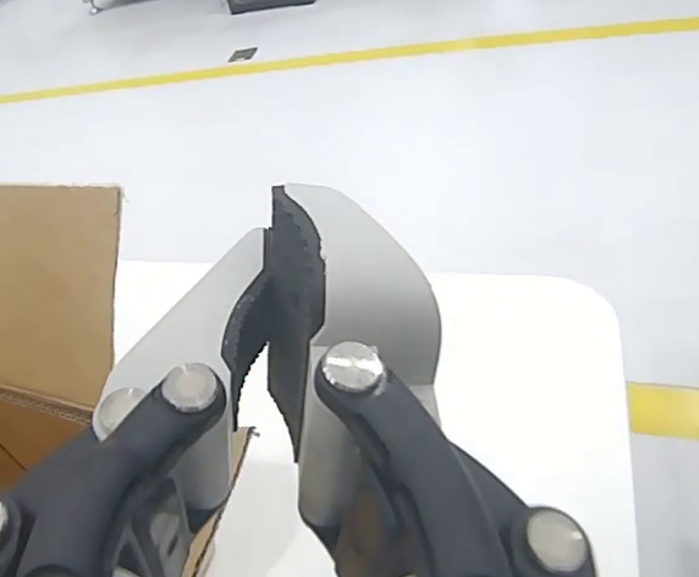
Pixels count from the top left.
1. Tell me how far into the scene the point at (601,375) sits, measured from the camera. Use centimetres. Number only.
44.5
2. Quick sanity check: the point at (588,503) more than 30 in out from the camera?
no
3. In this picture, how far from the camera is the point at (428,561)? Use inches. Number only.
2.7
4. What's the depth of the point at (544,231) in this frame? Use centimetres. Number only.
142.4
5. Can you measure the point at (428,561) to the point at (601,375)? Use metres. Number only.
0.414
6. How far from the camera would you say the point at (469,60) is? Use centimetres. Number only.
205.6
